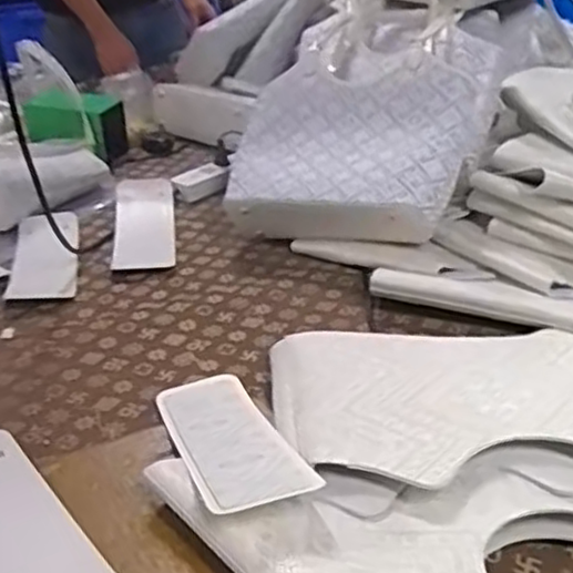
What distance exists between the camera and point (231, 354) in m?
0.825

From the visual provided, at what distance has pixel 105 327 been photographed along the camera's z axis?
0.883 m

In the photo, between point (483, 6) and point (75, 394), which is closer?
point (75, 394)

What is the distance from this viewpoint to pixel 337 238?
100.4 cm

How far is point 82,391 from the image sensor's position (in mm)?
777

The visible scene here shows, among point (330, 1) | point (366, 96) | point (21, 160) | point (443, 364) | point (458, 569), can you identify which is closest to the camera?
point (458, 569)

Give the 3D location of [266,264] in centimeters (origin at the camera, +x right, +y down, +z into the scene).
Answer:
(-2.7, -2.8, 101.9)

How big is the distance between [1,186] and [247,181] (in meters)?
0.364

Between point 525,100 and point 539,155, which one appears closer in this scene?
point 539,155

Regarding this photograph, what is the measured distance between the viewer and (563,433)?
1.949 ft

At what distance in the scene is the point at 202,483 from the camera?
0.562 metres

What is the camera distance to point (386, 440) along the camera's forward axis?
61.0 centimetres

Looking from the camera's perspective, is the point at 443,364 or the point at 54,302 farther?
the point at 54,302

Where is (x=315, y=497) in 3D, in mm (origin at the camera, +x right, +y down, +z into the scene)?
(22, 164, 577)

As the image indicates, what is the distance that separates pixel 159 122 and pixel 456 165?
2.248ft

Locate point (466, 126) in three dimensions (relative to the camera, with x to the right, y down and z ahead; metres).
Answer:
(0.233, -0.205, 1.005)

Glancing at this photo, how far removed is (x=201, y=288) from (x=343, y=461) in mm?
431

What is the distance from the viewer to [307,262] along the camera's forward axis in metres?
1.009

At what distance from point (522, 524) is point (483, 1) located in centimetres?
94.4

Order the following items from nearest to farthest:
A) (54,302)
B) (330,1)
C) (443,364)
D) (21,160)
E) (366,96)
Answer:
(443,364) → (54,302) → (366,96) → (21,160) → (330,1)

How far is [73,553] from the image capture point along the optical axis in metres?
0.548

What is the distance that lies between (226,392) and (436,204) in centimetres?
37.9

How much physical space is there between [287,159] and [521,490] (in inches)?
24.15
